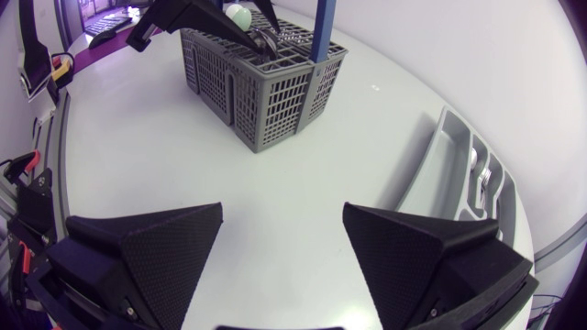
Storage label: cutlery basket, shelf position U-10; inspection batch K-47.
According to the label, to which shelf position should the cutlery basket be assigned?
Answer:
Shelf position U-10
the point at (327, 220) vs the point at (317, 284), which is further away
Answer:
the point at (327, 220)
How far is the point at (319, 148) from me, looking through this camera? Give it in centimetres.
Answer:
29.1 centimetres
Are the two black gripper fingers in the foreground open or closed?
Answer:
They are open.
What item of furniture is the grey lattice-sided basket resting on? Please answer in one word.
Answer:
Table
Quick one: depth of the point at (386, 240)? Give it in centimetres.
Answer:
6.5 centimetres
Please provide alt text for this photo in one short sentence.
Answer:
A robot's wrist camera views a grey cutlery basket and a grey compartment tray on a white table.
How far back from the lens is the blue upright handle near (326, 27)? Give it in centimetres.
Answer:
16.6 centimetres
